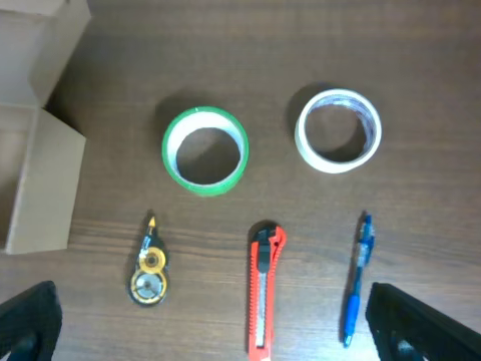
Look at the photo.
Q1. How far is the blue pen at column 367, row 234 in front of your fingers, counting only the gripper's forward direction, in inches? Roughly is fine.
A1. 9 in

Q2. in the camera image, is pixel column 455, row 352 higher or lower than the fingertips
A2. lower

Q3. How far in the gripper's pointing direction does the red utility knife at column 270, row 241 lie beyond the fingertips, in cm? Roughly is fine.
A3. 23 cm

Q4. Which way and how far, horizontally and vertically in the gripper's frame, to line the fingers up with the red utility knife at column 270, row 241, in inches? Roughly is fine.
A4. right: 2 in; down: 5 in

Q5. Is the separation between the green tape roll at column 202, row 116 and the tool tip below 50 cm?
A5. yes

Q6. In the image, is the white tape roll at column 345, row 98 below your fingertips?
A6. no

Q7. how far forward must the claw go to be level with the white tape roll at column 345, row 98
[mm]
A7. 306 mm

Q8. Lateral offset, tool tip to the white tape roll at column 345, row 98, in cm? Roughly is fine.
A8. right: 15 cm

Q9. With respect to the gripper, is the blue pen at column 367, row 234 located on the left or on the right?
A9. right

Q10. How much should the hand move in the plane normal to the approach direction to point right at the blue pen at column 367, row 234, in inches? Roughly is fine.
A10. right: 6 in; down: 5 in

